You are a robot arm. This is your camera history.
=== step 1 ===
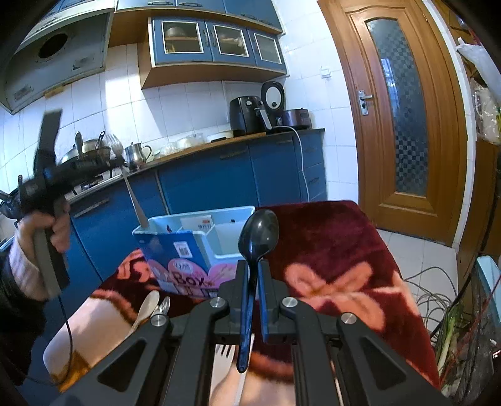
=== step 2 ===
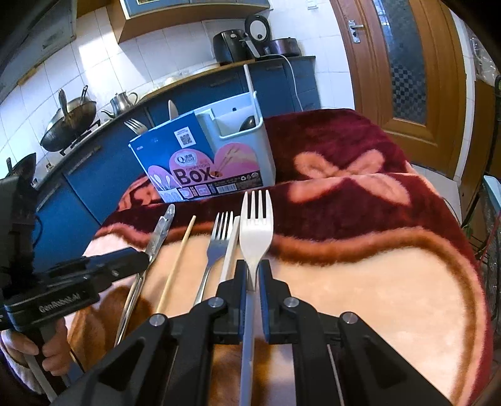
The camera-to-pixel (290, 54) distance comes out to 94 cm.
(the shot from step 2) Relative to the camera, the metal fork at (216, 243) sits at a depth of 19 cm.
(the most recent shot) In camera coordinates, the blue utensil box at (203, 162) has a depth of 22 cm.
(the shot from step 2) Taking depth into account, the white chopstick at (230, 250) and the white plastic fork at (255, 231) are 5 cm apart.
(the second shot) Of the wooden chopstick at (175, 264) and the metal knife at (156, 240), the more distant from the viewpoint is the metal knife.
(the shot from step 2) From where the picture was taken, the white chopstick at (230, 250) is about 17 cm away.
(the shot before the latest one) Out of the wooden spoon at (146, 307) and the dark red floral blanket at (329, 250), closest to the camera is the wooden spoon.
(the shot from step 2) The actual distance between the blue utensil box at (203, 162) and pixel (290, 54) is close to 132 cm.
